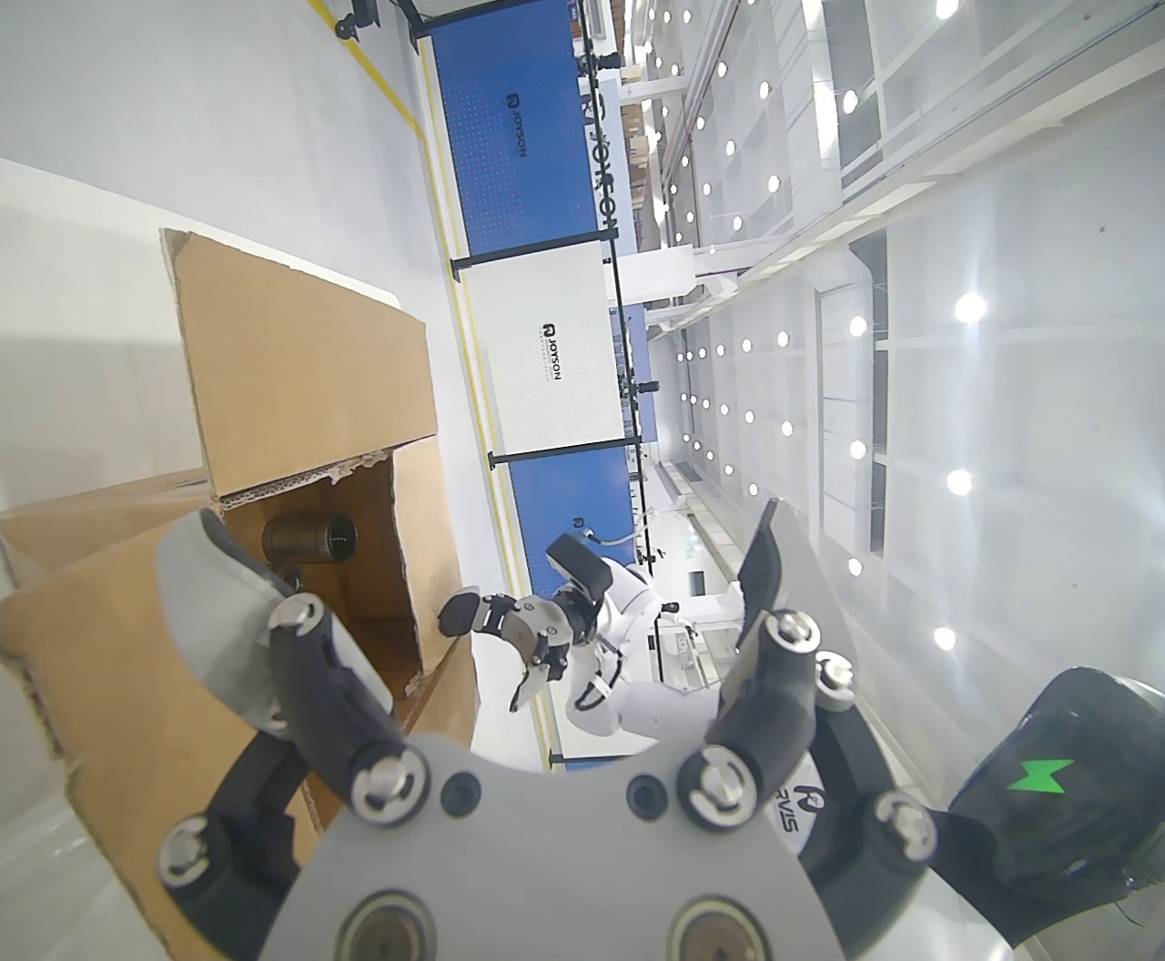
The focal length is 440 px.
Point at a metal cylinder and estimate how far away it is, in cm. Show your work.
Location: (293, 539)
Endpoints: (308, 513), (310, 563)
Apparent span = sqrt((310 - 308)**2 + (563 - 513)**2) = 50 px
Physical span ~ 4.8 cm
Depth = focal length * physical span / apparent span = 440 * 4.8 / 50 = 42.2 cm
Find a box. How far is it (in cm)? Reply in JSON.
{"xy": [309, 379], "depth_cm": 26.1}
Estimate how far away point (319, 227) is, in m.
1.575
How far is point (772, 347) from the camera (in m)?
5.946
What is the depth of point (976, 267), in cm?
333.3
